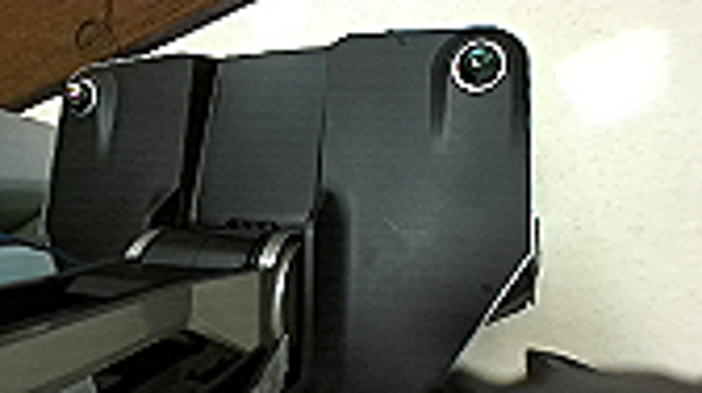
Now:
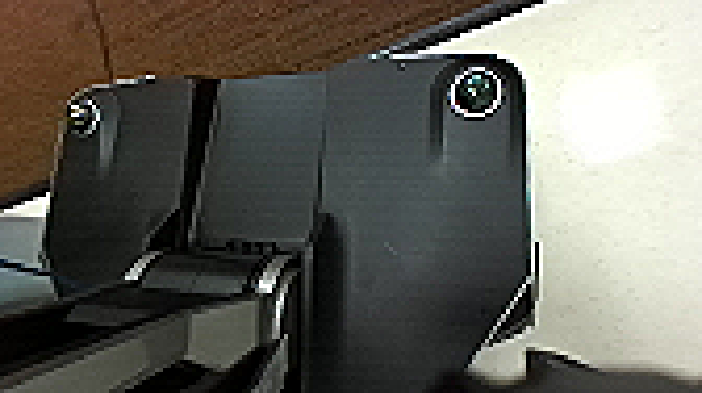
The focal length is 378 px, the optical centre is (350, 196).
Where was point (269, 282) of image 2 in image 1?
[269, 258]
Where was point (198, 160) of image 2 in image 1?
[198, 140]
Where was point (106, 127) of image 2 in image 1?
[105, 106]
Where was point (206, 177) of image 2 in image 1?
[206, 156]
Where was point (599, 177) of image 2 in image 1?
[602, 158]
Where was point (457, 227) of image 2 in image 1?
[458, 204]
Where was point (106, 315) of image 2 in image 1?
[107, 286]
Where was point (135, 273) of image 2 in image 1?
[136, 252]
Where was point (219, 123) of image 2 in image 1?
[219, 102]
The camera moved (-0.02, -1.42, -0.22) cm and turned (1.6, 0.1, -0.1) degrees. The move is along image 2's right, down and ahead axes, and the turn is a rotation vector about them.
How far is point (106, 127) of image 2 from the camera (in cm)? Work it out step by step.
Match in image 1: (105, 106)
Lens distortion: small
Without the rotation = (105, 106) rotated by (-1.6, -0.1, 0.1) degrees = (106, 117)
Shift in y = 117 - 127 = -10 px
Pixels from centre = 117 - 196 = -79 px
Depth = (focal length * move down - pixels from centre * move ahead) / shift = (378 * (-1.42) - (-79) * (-0.22)) / (-10) = (-536.76 - 17.38) / (-10) = -554.14 / (-10) = 55.4 cm
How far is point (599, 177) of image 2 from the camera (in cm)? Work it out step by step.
Match in image 1: (602, 158)
Lens distortion: small
Without the rotation = (602, 158) rotated by (-1.6, -0.1, 0.1) degrees = (601, 169)
Shift in y = 169 - 177 = -8 px, too small to triangulate
Depth by eye ~ 63.9 cm
